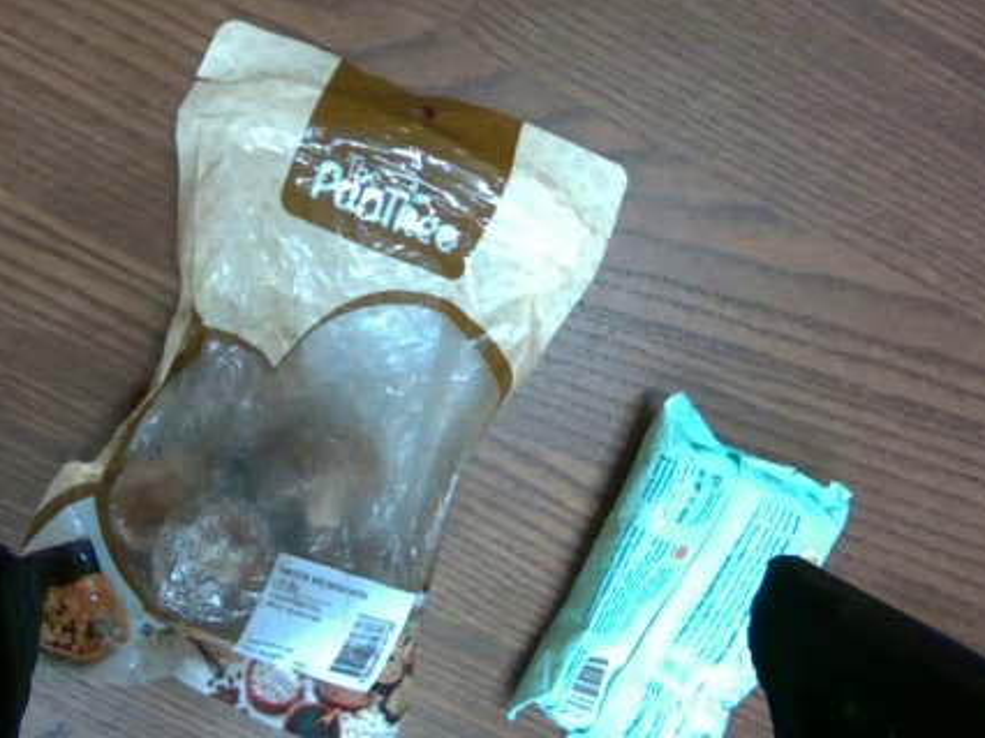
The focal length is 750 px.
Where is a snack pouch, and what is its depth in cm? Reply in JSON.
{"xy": [398, 218], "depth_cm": 25.2}
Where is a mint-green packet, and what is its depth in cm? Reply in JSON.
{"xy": [641, 672], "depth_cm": 26.3}
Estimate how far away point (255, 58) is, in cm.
26.1
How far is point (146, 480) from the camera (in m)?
0.232
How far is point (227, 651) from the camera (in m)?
0.233
